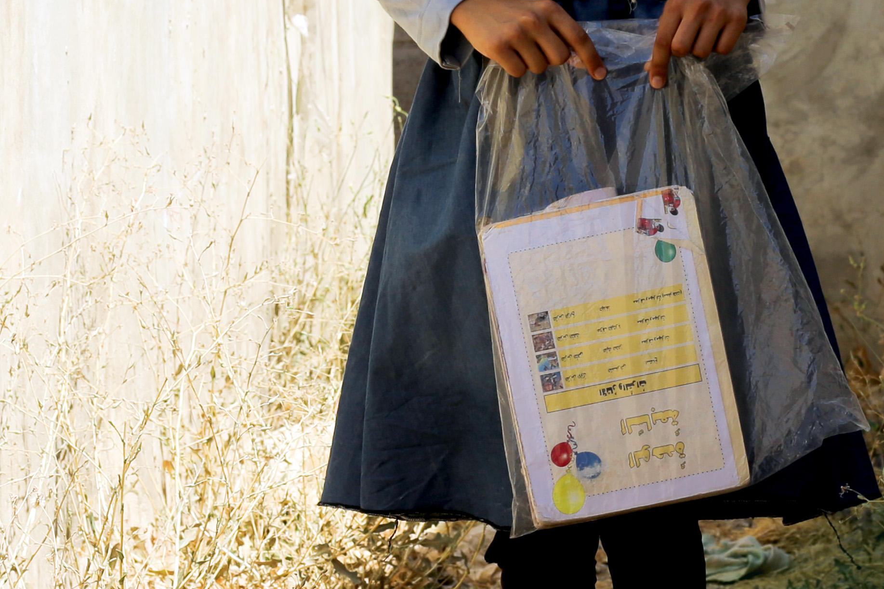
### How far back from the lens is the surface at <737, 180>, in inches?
54.0

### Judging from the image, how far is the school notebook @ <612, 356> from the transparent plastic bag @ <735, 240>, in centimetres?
15.9

